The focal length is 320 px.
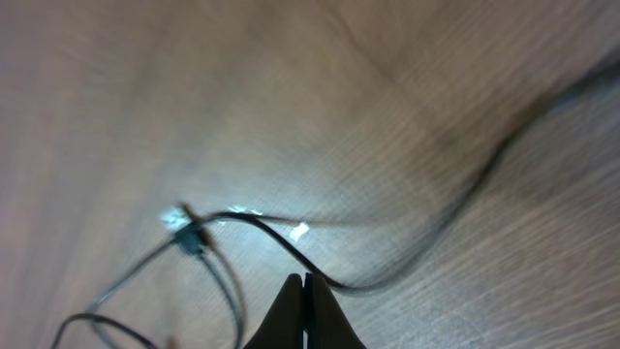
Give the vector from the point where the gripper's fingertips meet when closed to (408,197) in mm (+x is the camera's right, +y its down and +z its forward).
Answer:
(44, -25, 41)

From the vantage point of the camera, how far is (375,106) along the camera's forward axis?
133 millimetres

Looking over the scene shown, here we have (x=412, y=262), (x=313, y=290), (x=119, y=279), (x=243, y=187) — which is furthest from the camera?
(x=119, y=279)

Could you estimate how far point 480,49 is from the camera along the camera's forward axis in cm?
11.3

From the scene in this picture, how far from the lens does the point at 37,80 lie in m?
0.230

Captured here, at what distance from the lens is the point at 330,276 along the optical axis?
0.531ft

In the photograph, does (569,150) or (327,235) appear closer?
(569,150)

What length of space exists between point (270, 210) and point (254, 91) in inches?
2.44

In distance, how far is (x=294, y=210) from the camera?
162 millimetres

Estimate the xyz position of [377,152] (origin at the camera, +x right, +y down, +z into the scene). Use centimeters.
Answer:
(3.1, -0.9, 13.7)

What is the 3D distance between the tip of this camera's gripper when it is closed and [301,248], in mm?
71

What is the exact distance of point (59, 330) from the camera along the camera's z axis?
0.308m

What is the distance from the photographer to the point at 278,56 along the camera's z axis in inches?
5.76

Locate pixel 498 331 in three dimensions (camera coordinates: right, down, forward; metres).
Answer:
(0.082, 0.067, 0.133)

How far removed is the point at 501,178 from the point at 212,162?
0.140m

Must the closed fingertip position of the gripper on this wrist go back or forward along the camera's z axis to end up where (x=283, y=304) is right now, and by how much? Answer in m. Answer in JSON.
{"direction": "back", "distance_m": 0.023}

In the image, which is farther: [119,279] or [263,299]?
[119,279]

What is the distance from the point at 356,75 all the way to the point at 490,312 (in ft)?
0.381

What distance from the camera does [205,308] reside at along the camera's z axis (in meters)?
0.209

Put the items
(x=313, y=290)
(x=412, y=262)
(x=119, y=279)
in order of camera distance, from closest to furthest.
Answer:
(x=313, y=290), (x=412, y=262), (x=119, y=279)

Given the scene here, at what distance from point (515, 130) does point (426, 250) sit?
60mm

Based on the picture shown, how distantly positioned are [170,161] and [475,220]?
0.547 feet

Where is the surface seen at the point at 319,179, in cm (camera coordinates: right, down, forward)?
(0.6, 0.3, 15.2)

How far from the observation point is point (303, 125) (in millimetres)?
149

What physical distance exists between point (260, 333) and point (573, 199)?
11.9 cm

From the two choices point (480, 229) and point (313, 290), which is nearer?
point (313, 290)

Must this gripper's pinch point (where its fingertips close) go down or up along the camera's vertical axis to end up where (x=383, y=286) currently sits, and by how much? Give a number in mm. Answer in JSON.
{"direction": "down", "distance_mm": 19}
